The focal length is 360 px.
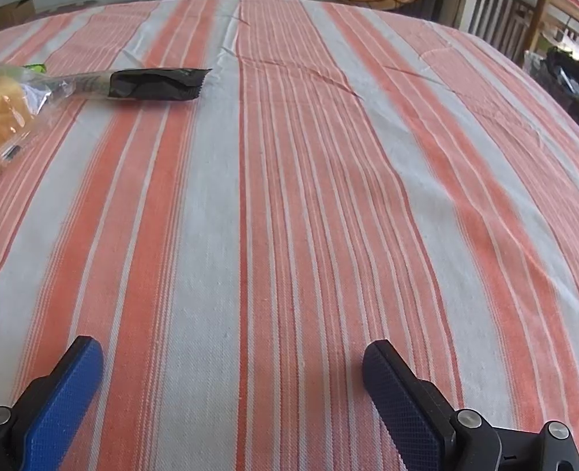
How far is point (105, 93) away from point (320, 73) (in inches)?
6.16

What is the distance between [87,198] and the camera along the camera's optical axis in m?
0.149

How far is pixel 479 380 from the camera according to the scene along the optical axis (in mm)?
117

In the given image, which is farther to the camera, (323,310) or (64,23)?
(64,23)

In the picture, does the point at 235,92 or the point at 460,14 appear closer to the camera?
the point at 235,92

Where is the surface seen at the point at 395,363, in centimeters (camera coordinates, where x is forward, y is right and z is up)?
(9.8, 3.3, -3.7)

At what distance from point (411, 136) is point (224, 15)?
266mm

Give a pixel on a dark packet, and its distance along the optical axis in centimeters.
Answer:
[156, 83], 19.5 centimeters

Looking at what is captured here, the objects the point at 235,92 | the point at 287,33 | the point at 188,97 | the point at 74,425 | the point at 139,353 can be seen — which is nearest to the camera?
the point at 74,425

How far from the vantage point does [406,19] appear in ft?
1.415

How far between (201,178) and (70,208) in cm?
6.6

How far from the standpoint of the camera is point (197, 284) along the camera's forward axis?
12.9 centimetres

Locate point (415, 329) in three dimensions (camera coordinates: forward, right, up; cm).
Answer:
(12.9, 5.0, -3.5)

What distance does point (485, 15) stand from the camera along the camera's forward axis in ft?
4.908

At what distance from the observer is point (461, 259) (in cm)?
15.4

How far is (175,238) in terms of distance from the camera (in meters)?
0.141

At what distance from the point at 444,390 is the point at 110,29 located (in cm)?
41.8

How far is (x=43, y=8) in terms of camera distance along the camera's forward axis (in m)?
1.840
